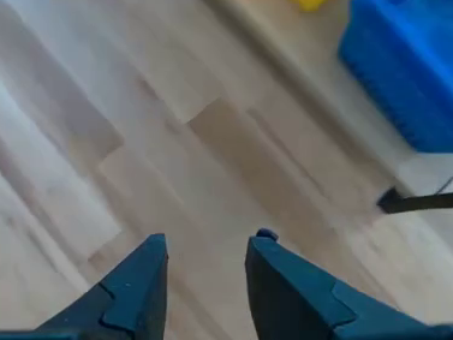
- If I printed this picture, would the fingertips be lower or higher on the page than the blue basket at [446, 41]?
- Lower.
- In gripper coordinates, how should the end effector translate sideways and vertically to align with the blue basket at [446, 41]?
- Right 184 mm; up 54 mm.
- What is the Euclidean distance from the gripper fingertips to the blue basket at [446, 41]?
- 274 mm.
